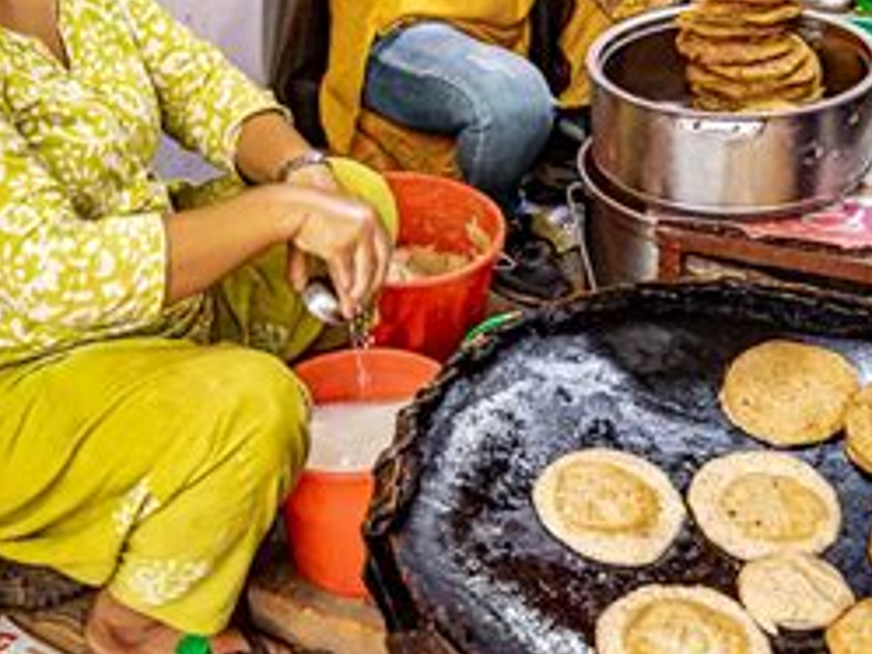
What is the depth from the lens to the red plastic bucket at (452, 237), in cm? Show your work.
Opposite edges: (438, 176), (440, 361)
True size across the line of sight ≈ 38.7 cm
Size in the image = √((440 − 438)² + (361 − 176)²) = 185 px
Focal length ≈ 1470 px
Distance from the camera = focal length × true size ÷ size in the image = 1470 × 38.7 ÷ 185 = 307.5 cm
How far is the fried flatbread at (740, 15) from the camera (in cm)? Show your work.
Opposite edges: (680, 18), (801, 17)
True size across the line of sight ≈ 23.1 cm
Size in the image = √((801 − 680)² + (18 − 17)²) = 121 px
Distance from the camera = focal length × true size ÷ size in the image = 1470 × 23.1 ÷ 121 = 280.6 cm
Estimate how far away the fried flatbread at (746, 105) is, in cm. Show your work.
Opposite edges: (688, 104), (820, 102)
True size across the line of sight ≈ 24.9 cm
Size in the image = √((820 − 688)² + (104 − 102)²) = 132 px
Distance from the camera = focal length × true size ÷ size in the image = 1470 × 24.9 ÷ 132 = 277.3 cm
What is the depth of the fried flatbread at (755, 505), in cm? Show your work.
Opposite edges: (687, 505), (840, 505)
True size across the line of sight ≈ 21.2 cm
Size in the image = 840 − 687 = 153 px
Distance from the camera = focal length × true size ÷ size in the image = 1470 × 21.2 ÷ 153 = 203.7 cm
